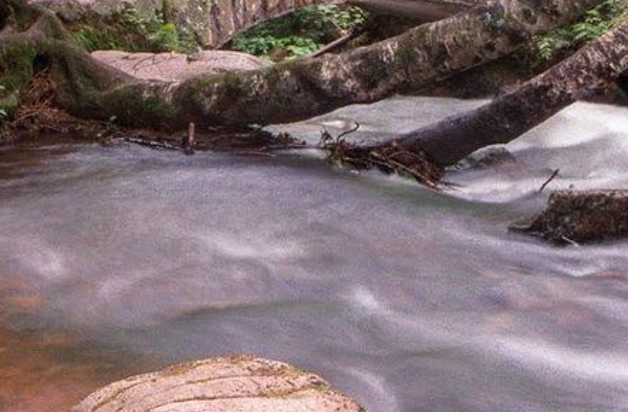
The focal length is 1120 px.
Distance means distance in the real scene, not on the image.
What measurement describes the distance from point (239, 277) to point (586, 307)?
5.46ft

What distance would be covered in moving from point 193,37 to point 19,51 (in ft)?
9.49

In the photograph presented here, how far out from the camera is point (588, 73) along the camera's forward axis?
285 inches

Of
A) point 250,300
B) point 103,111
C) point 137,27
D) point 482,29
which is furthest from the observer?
point 137,27

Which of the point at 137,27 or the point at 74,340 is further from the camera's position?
the point at 137,27

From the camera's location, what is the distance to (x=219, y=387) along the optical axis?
3.41m

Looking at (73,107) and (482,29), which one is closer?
(482,29)

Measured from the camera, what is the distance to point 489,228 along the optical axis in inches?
267

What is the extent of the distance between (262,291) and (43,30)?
4446 mm

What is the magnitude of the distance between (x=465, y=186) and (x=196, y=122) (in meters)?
2.07

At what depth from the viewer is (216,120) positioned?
8461 millimetres

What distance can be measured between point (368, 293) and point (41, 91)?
4425mm

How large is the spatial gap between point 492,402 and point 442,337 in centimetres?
84

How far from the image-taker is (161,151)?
27.8ft

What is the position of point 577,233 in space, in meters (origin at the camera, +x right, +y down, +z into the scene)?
(1.47, 0.16, 6.40)

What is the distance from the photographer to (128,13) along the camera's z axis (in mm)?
10578

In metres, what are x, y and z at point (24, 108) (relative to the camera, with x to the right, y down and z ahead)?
(-2.28, -0.77, 8.67)

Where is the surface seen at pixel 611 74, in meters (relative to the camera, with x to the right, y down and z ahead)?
(1.87, -0.83, 7.27)

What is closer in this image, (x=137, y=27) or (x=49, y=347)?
(x=49, y=347)

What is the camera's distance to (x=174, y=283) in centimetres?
548

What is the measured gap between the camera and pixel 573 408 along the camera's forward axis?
406 cm

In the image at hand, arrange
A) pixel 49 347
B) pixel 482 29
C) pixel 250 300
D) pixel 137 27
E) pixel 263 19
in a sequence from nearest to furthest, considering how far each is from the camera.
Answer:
pixel 49 347 < pixel 250 300 < pixel 482 29 < pixel 137 27 < pixel 263 19

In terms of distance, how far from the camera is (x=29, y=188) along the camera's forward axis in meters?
7.11
